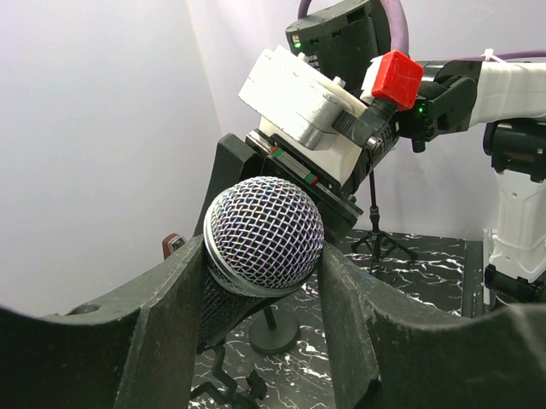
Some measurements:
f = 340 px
what depth is point (414,108) at -> About 245 millimeters.
In the actual world, point (461,313) is how far from point (44,94)? -> ~789 millimeters
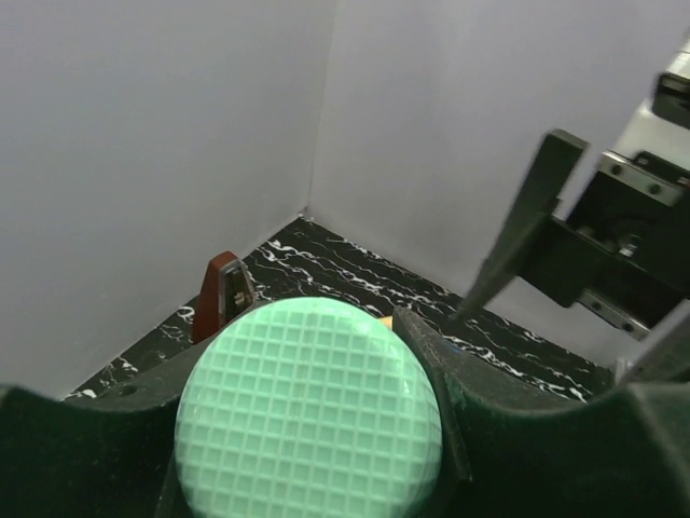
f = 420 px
what depth is point (377,342) at -> About 79 millimeters.
In the actual world, point (518,100) is how far from point (272,27)? -> ~408 millimeters
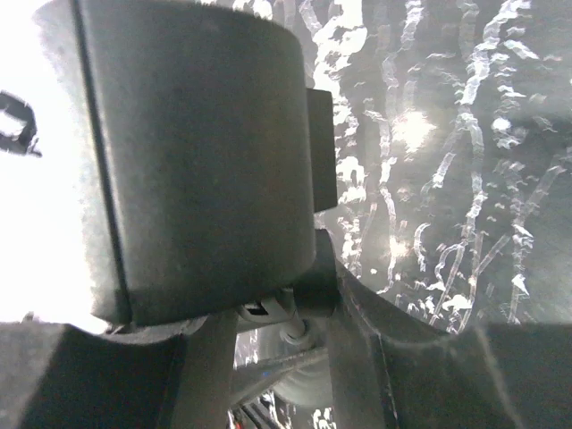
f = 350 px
what depth is point (521,174) at -> About 220 millimeters.
In the actual world, point (122,233) is how far from point (450,302)? -> ~268 millimeters
